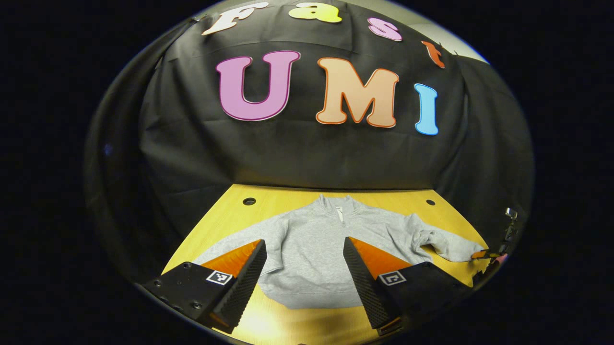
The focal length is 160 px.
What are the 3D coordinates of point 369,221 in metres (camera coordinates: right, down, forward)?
(0.207, 0.174, 0.462)

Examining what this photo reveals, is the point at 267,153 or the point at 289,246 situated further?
the point at 267,153

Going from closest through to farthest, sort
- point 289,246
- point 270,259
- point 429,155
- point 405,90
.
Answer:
point 270,259
point 289,246
point 405,90
point 429,155

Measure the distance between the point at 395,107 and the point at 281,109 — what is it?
1.393 ft

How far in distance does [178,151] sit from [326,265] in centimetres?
73.0

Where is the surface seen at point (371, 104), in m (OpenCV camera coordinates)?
(0.233, -0.292, 0.462)

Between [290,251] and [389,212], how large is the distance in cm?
37.0

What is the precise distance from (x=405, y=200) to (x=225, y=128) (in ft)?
2.727

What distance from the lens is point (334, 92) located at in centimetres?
44.5

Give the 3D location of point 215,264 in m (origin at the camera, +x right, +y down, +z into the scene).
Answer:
(-0.068, 0.074, 0.080)

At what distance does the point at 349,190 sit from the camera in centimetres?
65.5

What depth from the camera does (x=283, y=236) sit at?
0.376 m

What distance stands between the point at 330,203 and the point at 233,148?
0.453m

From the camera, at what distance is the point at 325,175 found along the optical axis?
0.615 m

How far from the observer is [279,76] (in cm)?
40.8

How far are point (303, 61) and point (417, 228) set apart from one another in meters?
0.735

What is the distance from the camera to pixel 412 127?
0.494 metres

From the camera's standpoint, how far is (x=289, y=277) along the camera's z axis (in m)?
0.271

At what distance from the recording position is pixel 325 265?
31.1cm

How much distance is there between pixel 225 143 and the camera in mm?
551

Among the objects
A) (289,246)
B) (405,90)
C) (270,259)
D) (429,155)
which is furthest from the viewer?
(429,155)

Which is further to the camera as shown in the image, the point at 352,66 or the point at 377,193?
the point at 377,193
